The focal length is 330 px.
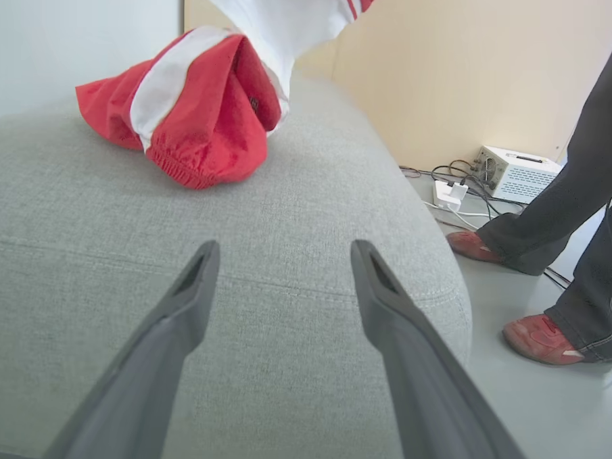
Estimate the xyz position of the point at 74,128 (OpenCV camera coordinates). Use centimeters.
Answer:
(-22.5, -9.9, 30.5)

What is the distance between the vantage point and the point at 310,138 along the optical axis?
399 millimetres

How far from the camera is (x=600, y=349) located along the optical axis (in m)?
0.618

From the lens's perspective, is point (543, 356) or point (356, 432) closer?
point (356, 432)

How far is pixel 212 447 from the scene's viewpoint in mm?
230

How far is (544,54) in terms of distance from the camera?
4.380 ft

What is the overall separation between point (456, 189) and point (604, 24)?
0.857 meters

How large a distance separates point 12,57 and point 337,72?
3.415 ft

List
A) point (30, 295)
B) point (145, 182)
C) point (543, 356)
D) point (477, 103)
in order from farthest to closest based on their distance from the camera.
point (477, 103)
point (543, 356)
point (145, 182)
point (30, 295)

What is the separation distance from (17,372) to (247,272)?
0.170m

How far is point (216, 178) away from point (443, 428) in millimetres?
221

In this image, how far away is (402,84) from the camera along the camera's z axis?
1.317m

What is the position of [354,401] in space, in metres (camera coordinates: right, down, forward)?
(0.033, 0.121, 0.228)

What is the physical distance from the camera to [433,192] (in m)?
1.315

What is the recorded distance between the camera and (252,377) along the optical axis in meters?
0.216

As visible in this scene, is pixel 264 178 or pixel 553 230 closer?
pixel 264 178

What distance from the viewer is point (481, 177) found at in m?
1.512

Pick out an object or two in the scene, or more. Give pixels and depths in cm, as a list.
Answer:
- clothing (199, 111): 23.3 cm
